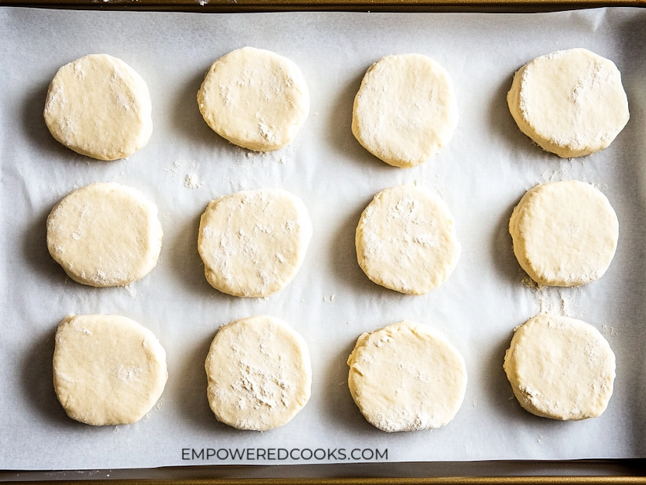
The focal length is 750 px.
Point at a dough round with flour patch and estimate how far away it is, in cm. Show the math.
Pixel: (406, 378)
Edges: (349, 359), (464, 396)
Span in pixels = sqrt((464 - 349)**2 + (396 - 359)**2) = 121 px
Actual span ~ 6.8 cm
Depth = focal length * actual span / span in pixels = 750 * 6.8 / 121 = 42.1 cm
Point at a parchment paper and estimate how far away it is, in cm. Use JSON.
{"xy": [327, 267], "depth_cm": 43.3}
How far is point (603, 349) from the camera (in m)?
0.421
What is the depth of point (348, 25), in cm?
42.9
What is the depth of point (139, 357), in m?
0.417
